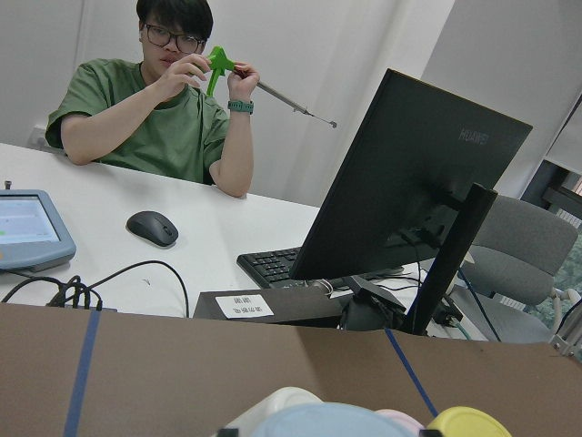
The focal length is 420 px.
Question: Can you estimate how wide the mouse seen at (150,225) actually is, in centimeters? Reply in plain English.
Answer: The mouse seen at (150,225) measures 6.1 centimeters across.

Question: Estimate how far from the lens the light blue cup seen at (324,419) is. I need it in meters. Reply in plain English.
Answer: The range from the camera to the light blue cup seen at (324,419) is 0.155 meters.

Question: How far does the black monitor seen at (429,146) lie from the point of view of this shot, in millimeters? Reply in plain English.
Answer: The camera is separated from the black monitor seen at (429,146) by 616 millimeters.

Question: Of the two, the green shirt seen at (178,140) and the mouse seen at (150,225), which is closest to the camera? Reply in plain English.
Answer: In this photo, of the green shirt seen at (178,140) and the mouse seen at (150,225), the one closer to the camera is the mouse.

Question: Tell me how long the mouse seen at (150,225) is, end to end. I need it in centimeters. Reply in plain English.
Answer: The physical length of the mouse seen at (150,225) comes to roughly 9.8 centimeters.

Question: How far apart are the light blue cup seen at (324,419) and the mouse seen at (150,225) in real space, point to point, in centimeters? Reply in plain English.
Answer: The 3D distance between the light blue cup seen at (324,419) and the mouse seen at (150,225) comes to 73.7 centimeters.

